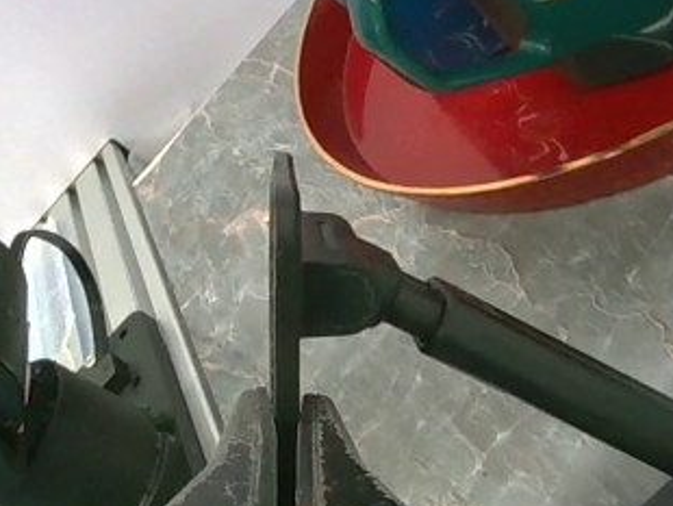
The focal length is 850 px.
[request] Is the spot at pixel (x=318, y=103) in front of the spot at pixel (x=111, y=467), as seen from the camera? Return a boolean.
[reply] false
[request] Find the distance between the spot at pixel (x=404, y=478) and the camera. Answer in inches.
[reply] 11 inches, roughly.
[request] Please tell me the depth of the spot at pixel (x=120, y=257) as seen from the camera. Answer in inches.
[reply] 19 inches or so.
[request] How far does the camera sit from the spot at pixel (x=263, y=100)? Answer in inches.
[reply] Depth: 19 inches.
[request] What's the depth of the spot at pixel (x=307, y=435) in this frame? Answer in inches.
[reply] About 5 inches.
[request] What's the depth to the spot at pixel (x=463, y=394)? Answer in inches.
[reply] 11 inches from the camera.
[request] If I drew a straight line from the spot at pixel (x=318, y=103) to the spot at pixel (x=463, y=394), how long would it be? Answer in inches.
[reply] Close to 7 inches.
